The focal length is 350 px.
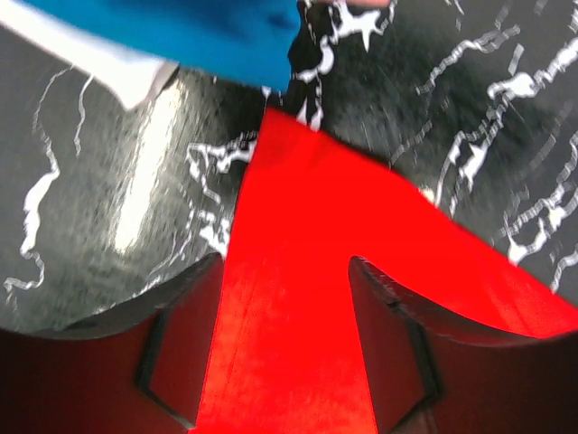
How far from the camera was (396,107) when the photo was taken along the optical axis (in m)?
0.161

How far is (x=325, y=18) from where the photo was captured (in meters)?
0.143

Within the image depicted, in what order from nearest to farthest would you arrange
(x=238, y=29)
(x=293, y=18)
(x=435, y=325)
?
(x=435, y=325), (x=238, y=29), (x=293, y=18)

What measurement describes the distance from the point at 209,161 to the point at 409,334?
119 millimetres

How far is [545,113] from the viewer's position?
168 mm

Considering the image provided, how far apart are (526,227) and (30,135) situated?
0.253 m

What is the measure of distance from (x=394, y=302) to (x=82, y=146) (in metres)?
0.146

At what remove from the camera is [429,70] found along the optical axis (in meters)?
0.155

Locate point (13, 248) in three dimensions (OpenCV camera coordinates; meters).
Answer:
(-0.137, 0.014, 0.173)

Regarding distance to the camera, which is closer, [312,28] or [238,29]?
[238,29]

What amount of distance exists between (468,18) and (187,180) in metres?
0.142

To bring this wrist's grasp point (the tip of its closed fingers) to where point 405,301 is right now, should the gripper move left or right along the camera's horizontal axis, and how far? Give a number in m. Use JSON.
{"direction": "right", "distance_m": 0.033}

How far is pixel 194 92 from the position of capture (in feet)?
0.493

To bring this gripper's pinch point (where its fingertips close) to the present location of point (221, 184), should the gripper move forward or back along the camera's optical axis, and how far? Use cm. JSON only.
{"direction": "forward", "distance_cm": 2.0}

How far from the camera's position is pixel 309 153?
6.48 inches

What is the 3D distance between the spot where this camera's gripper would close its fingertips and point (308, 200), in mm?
41

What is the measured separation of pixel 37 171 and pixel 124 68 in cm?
7.5

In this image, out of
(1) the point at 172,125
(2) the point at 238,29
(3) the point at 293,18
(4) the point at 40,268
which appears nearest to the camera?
(2) the point at 238,29

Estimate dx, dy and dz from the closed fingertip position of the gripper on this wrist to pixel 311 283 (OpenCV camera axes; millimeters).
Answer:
(13, 16, 46)

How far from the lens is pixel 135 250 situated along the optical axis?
0.590 feet

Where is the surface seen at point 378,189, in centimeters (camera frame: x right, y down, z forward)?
(4.4, -1.5, 17.6)

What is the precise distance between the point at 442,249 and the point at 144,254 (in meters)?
0.161

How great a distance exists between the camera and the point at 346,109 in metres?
0.159

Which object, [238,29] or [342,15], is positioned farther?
[342,15]

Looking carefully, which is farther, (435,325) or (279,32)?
(279,32)

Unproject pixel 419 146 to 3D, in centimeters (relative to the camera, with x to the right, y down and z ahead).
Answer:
(6.3, -3.6, 17.0)

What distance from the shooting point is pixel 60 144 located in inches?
6.07
